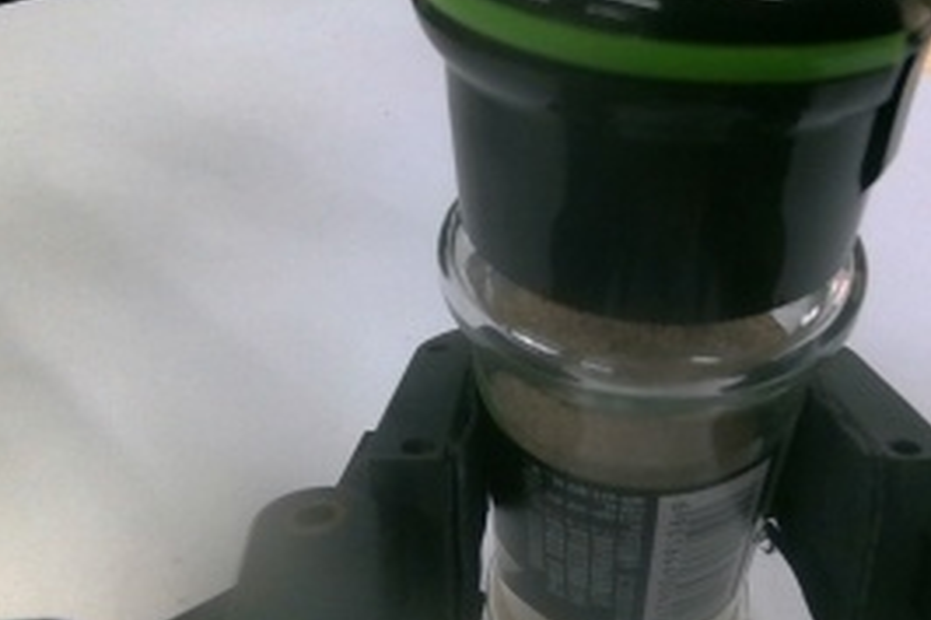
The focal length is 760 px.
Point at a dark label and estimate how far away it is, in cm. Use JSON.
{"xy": [628, 558], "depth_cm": 7.3}
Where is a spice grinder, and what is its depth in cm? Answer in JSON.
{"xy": [680, 54], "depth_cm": 4.0}
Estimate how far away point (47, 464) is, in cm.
15.4
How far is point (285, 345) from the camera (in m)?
0.179
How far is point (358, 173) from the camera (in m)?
0.235
